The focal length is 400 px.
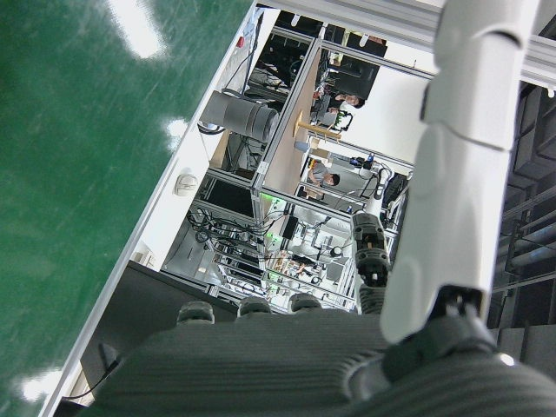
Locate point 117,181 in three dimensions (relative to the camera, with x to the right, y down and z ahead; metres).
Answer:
(-0.094, -0.018, 0.234)

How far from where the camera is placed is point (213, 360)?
107 millimetres

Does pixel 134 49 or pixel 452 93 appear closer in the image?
pixel 452 93

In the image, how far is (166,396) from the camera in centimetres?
9.8

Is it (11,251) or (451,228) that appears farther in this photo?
(11,251)

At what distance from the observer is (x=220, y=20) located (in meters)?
0.29

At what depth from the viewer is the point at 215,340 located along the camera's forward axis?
0.384 ft

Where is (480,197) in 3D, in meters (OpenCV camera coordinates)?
(0.046, -0.003, 0.092)

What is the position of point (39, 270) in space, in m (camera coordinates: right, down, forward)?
(-0.116, 0.029, 0.194)

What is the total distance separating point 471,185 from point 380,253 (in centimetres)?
15.5

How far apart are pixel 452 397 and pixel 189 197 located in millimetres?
1186

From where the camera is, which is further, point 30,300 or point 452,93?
point 30,300

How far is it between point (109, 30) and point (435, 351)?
18.6 cm

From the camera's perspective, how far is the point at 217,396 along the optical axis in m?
0.10

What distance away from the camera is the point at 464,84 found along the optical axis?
4.76 inches

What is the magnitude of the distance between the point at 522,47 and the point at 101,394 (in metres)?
0.16

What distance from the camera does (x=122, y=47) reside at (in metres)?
0.20

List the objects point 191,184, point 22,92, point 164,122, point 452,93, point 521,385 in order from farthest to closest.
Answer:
point 191,184 → point 164,122 → point 22,92 → point 452,93 → point 521,385

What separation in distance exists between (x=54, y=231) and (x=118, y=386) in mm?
119

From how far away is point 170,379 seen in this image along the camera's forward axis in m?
0.10

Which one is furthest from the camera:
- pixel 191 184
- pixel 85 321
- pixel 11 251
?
pixel 191 184

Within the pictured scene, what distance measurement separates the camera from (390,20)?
58.1 cm

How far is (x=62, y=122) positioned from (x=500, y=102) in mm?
168
